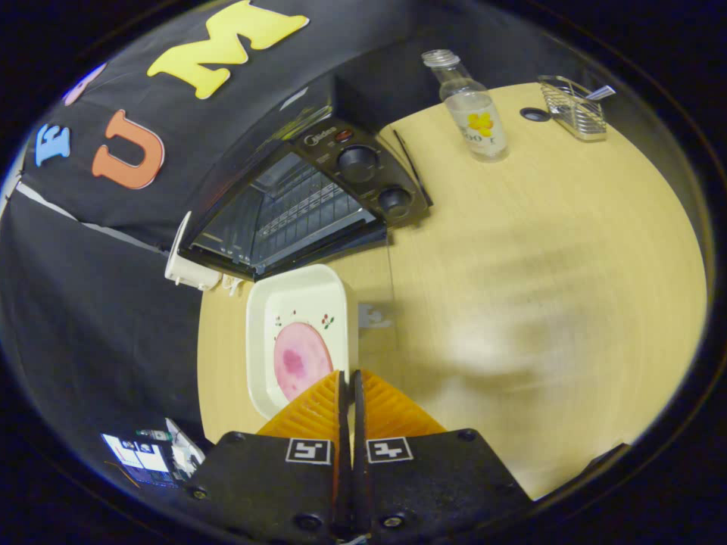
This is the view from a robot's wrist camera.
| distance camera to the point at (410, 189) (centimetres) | 24.7 |
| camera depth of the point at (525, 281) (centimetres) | 21.6 |
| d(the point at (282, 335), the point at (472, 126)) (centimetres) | 34.0 |
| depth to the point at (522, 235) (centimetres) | 23.3 |
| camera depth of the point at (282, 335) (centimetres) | 19.9 |
